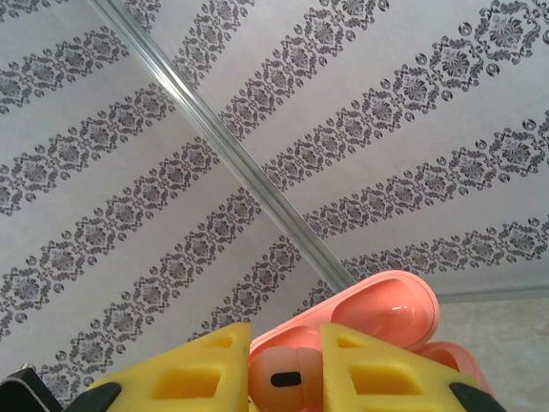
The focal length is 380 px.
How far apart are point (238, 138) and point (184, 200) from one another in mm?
170

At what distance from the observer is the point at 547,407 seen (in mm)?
397

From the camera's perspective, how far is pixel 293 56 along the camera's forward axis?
0.57m

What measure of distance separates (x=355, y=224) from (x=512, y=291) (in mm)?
279

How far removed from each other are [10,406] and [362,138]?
1.778ft

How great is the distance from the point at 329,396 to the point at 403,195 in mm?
581

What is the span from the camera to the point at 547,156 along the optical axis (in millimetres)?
433

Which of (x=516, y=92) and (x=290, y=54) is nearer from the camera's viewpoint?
(x=516, y=92)

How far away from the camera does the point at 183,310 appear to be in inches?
26.33

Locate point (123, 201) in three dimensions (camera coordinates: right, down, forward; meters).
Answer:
(-0.264, -0.008, 0.663)

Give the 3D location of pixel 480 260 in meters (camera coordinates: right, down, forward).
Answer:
(0.330, 0.088, 0.588)

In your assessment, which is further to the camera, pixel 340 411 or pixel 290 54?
pixel 290 54

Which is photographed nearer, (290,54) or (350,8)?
(350,8)

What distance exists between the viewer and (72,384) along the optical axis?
0.56m

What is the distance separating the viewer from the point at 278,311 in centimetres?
76.3

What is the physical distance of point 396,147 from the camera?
554mm

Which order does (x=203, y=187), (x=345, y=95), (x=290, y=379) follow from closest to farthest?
(x=290, y=379), (x=345, y=95), (x=203, y=187)

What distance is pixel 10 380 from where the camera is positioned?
0.12 meters

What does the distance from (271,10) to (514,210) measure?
44.4cm

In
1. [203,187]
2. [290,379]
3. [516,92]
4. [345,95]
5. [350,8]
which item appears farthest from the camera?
[203,187]

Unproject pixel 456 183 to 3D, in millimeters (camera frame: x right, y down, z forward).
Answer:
(262, -32, 531)

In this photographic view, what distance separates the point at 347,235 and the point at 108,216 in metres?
0.45

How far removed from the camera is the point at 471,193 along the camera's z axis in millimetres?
525
